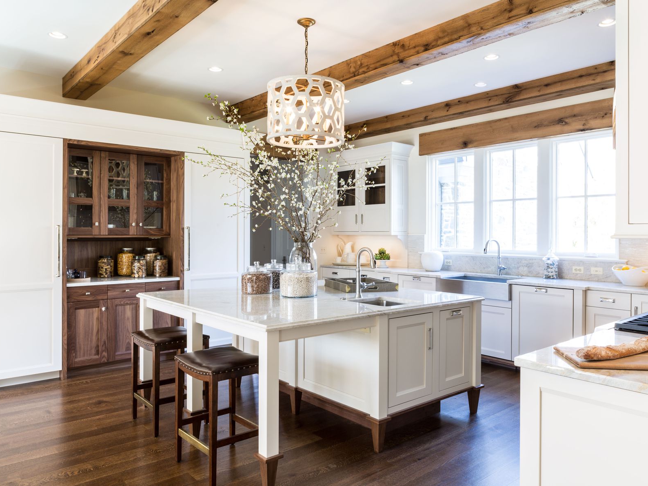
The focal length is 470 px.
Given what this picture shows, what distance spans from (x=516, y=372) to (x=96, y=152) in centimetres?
468

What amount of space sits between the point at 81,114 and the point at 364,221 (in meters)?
3.61

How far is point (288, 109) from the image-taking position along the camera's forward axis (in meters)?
2.85

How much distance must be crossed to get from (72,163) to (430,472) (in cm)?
416

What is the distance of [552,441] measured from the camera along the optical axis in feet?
5.30

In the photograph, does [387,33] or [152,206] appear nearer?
[387,33]

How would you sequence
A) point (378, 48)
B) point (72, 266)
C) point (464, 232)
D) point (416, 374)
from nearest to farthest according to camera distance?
point (416, 374) < point (378, 48) < point (72, 266) < point (464, 232)

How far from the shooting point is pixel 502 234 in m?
5.43

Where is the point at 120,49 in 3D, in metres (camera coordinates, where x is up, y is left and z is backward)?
(1.45, 1.53, -3.55)

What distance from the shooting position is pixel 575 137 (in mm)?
4771

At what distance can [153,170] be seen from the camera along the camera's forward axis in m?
5.15

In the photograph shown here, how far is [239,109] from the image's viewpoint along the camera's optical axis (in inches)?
217

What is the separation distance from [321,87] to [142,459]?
245cm

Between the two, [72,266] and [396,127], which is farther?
[396,127]

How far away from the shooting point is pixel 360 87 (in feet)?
16.4

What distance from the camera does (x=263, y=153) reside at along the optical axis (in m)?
3.34

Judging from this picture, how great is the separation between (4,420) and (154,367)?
1259 millimetres

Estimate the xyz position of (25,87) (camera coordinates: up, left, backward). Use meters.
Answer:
(1.52, 2.92, -4.61)

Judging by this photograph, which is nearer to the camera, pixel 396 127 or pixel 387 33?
pixel 387 33

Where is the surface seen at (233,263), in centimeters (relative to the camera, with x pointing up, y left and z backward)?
(-24, 107, -554)

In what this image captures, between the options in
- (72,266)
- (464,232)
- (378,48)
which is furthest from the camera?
(464,232)

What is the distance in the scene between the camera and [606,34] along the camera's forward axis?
11.9 feet

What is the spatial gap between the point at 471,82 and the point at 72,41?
3.67 metres
